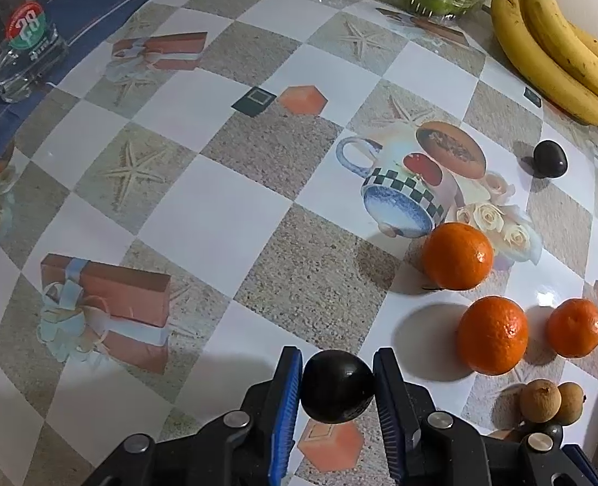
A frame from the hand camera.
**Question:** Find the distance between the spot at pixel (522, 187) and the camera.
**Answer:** 7.8 in.

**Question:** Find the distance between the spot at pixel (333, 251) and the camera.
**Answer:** 6.9 in.

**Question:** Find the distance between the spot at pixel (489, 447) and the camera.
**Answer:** 2.4 in.

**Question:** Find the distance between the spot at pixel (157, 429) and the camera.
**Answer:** 5.4 in.

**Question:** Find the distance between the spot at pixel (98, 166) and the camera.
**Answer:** 7.4 in.

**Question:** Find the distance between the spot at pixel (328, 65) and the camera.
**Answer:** 8.7 in.

